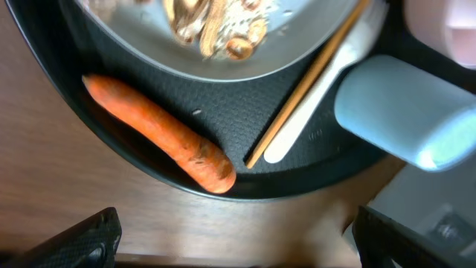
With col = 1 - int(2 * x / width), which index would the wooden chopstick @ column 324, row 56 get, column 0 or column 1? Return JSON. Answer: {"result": "column 0"}
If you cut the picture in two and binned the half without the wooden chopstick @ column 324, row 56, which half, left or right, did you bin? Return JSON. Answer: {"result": "left"}
